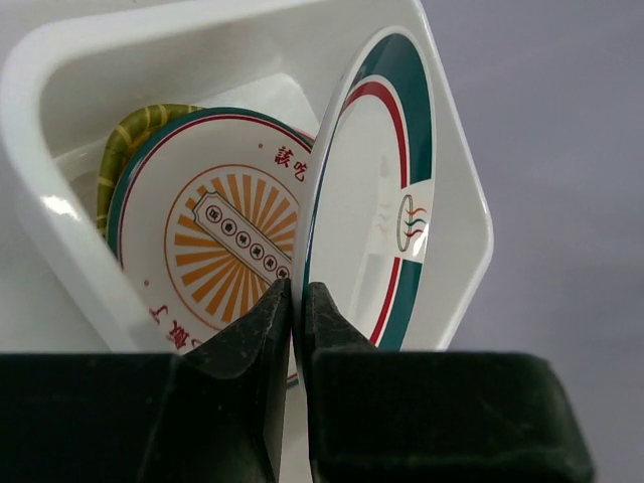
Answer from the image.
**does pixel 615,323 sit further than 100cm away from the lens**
no

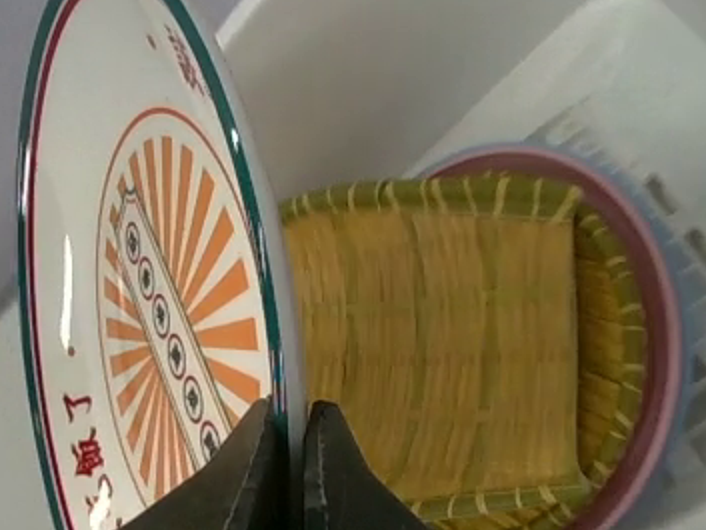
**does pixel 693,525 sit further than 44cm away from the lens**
no

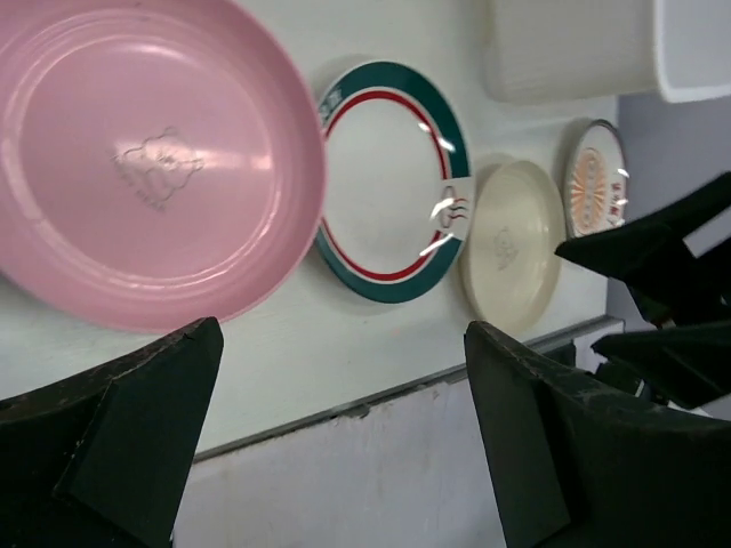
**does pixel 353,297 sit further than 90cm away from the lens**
no

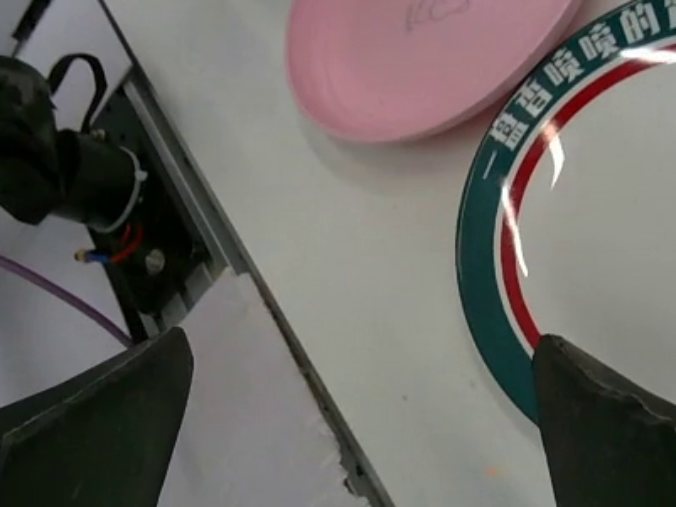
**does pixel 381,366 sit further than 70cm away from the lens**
no

